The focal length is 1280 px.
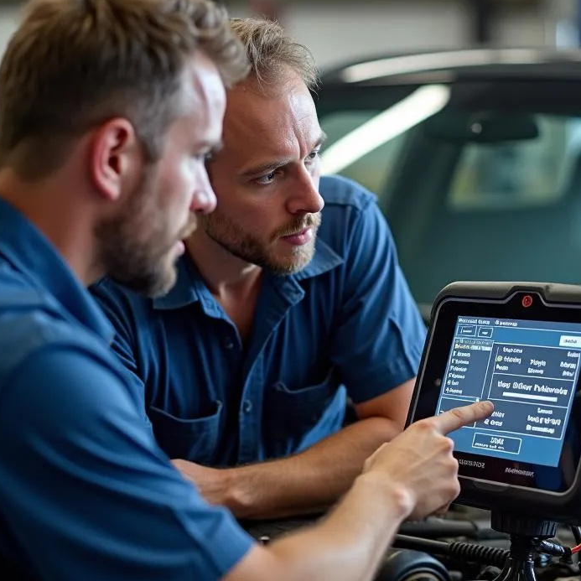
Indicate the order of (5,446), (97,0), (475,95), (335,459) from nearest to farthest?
(5,446) → (97,0) → (335,459) → (475,95)

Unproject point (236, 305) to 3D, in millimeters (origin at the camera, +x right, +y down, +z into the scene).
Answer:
(-96, 27, 2314)

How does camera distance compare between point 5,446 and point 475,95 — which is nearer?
point 5,446

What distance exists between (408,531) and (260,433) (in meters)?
0.32

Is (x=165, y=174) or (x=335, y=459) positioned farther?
(x=335, y=459)

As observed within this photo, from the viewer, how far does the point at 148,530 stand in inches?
48.9

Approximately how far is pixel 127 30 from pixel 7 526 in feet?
1.77

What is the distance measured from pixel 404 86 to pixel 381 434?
43.1 inches

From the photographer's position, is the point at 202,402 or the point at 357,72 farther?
the point at 357,72

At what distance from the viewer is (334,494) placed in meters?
2.21

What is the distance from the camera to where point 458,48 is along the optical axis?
10.5ft

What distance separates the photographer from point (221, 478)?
2.14m

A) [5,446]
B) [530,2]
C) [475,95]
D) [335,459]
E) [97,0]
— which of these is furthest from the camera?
[530,2]

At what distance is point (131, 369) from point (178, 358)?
3.6 inches

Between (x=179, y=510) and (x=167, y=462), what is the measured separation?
91 millimetres

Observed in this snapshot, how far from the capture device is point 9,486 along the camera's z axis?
3.97 ft

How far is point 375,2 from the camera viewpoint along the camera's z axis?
15431 millimetres

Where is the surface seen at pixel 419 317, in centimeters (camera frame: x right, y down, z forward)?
(25, 5, 246)

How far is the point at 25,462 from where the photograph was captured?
1.21 meters

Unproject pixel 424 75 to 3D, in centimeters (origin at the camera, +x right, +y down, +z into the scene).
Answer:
(32, -51, 308)

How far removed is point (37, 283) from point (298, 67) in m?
0.96

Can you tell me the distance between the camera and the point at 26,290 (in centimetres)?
133

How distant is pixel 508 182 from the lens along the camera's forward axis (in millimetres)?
3171
